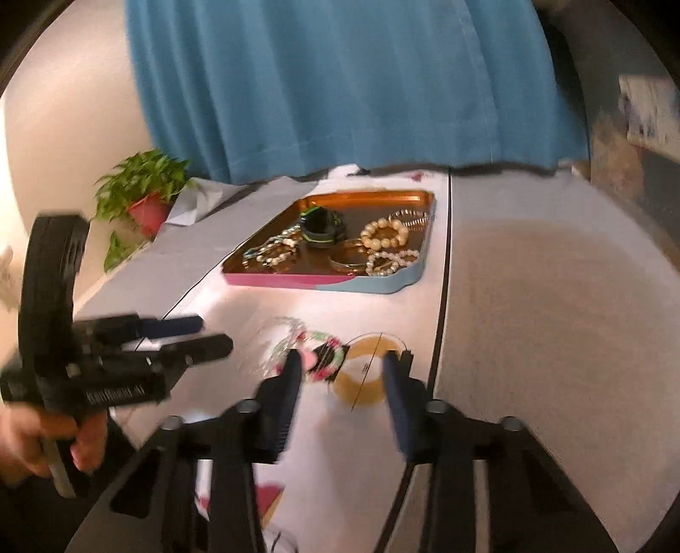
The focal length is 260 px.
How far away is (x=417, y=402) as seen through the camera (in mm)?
82

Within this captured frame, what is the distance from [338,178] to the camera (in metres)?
0.629

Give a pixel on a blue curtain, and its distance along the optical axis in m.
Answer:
(349, 85), 0.432 m

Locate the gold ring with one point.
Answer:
[361, 383]

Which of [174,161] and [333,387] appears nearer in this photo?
[333,387]

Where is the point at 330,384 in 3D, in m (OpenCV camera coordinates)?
(-0.007, 0.064, 0.163)

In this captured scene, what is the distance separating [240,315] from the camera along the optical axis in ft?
0.814

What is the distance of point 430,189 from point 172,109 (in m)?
0.860

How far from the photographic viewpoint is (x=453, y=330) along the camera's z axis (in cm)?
17.5

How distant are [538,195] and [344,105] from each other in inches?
18.06

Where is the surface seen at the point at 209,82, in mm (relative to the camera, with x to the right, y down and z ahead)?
(-377, -588, 509)

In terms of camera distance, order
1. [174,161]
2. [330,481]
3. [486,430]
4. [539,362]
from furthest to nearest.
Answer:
[174,161], [539,362], [330,481], [486,430]

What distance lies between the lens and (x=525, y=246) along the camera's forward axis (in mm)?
233

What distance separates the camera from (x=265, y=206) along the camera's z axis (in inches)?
22.35

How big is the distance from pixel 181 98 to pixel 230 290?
2.620 ft

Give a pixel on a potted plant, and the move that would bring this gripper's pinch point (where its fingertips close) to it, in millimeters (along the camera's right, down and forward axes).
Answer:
[145,200], offset (-582, -295, 457)

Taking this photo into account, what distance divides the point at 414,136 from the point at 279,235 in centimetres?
35.4

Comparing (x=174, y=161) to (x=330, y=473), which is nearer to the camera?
(x=330, y=473)

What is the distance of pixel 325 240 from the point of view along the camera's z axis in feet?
1.016

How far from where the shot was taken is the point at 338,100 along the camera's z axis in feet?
1.686
